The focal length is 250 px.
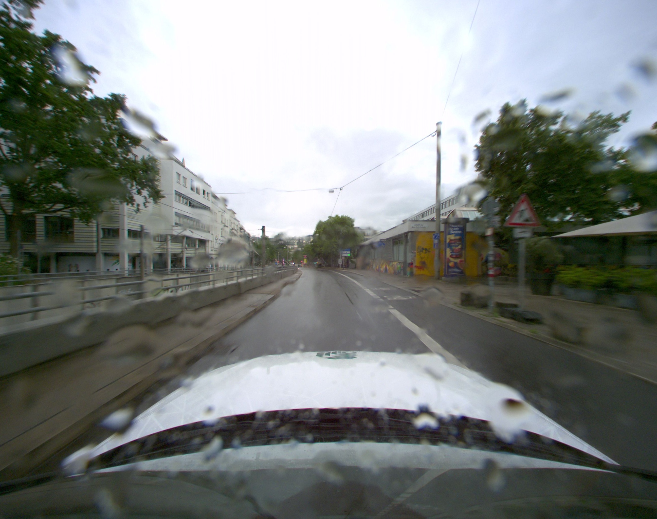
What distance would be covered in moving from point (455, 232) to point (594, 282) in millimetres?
8117

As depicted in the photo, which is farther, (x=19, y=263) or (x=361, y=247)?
(x=361, y=247)

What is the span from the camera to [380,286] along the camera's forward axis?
1457cm

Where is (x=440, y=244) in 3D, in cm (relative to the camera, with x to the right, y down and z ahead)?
(773, -97, 1761)

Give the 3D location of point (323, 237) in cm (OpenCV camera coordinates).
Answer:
(-228, -484, 5924)

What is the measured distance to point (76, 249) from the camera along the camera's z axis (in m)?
28.3

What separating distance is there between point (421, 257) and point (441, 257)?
5.32 ft

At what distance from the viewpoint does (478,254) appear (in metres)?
20.1

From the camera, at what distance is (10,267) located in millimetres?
16321

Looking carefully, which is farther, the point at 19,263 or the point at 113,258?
the point at 113,258

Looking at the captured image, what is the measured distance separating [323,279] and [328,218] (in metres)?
41.6

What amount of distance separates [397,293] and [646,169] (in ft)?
48.1

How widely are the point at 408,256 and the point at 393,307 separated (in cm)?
1506

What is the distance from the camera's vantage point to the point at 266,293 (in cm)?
1083

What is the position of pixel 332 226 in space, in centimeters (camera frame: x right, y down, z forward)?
(-3, -742, 5824)

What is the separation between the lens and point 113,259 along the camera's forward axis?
104 ft

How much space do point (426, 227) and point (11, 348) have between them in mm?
20827

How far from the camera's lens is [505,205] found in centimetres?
1568

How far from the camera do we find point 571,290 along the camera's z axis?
8590 mm

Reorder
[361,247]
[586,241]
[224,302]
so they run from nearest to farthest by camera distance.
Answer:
[224,302]
[586,241]
[361,247]

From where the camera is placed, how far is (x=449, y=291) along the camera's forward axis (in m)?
11.2

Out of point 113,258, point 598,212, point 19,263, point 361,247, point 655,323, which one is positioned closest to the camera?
point 655,323

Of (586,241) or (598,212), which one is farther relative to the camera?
(586,241)
